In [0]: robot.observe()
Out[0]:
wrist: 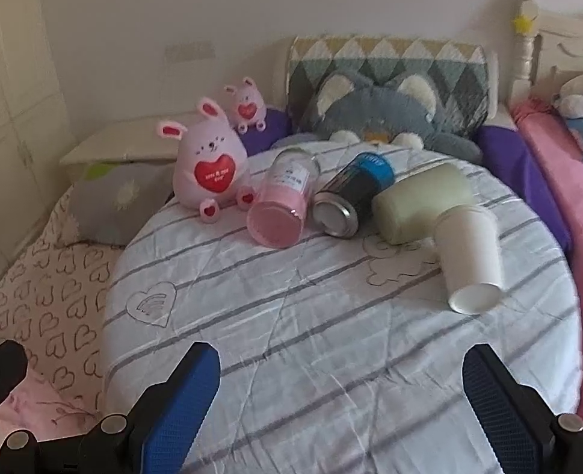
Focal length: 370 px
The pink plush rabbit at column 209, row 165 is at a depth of 18.9 in.
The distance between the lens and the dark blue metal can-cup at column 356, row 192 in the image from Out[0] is 16.4 in.
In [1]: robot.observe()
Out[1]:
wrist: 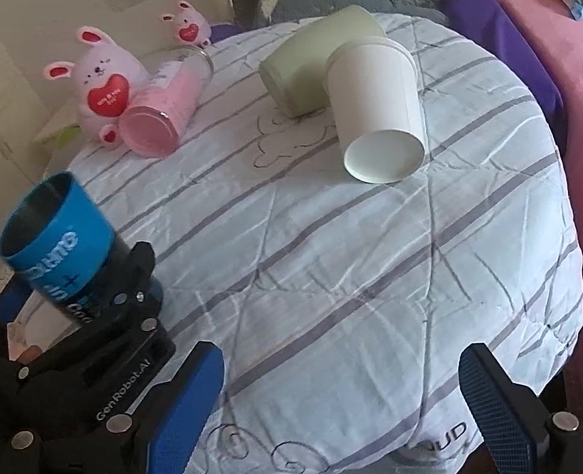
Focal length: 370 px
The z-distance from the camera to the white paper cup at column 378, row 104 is 8.4 in.
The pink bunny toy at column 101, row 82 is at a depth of 15.2 in.
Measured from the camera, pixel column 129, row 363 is 5.3 in away.
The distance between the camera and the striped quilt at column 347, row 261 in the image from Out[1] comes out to 8.4 in.
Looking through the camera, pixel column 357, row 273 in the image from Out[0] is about 15.2 in away.
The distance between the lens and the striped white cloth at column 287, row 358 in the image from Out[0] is 12.5 in.
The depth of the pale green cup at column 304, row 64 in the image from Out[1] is 11.0 in.
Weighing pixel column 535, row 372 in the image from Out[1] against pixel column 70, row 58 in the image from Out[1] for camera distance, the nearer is pixel column 535, row 372 in the image from Out[1].
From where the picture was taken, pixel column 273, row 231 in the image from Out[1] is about 9.7 in away.
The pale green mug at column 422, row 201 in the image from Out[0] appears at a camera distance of 14.9 in.
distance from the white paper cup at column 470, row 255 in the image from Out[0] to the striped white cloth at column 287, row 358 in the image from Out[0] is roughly 7.5 in
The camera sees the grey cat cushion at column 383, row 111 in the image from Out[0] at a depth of 39.2 in.
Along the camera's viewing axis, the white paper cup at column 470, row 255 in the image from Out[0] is 12.2 in out.
